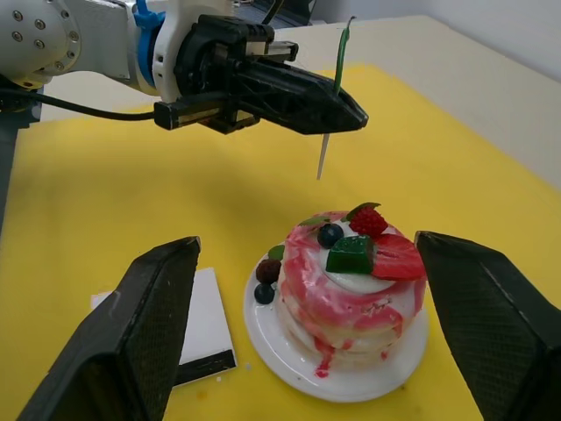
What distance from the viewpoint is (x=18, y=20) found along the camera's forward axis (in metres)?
0.20

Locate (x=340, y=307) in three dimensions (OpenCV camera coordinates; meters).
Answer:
(0.030, 0.048, 0.170)

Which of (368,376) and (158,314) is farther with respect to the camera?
(368,376)

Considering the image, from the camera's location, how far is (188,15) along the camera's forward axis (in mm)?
184

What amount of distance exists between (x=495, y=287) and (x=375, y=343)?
12.7 cm

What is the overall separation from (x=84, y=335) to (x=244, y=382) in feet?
0.55

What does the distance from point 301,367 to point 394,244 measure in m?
0.09

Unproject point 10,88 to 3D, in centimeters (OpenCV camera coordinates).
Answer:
(-19.0, -8.8, 23.8)

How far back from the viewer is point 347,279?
6.90 inches

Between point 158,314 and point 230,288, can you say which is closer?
point 158,314

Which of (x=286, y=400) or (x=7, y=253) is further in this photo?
(x=7, y=253)

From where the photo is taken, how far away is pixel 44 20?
0.20m

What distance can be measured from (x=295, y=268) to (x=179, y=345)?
4.27 inches

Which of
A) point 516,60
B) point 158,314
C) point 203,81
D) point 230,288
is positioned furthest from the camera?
point 516,60

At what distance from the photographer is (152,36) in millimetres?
203

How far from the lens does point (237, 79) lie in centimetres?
18.8

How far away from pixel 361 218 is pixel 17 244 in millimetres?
267

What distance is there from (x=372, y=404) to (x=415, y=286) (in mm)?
79

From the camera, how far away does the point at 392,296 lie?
0.570ft

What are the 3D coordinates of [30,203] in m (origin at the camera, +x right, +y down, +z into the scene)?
(-0.221, -0.007, 0.299)

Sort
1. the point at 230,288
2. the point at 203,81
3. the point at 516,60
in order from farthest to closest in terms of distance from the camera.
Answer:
the point at 516,60 > the point at 230,288 > the point at 203,81

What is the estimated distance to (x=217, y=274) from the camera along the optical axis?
255mm

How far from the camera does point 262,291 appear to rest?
22.7cm
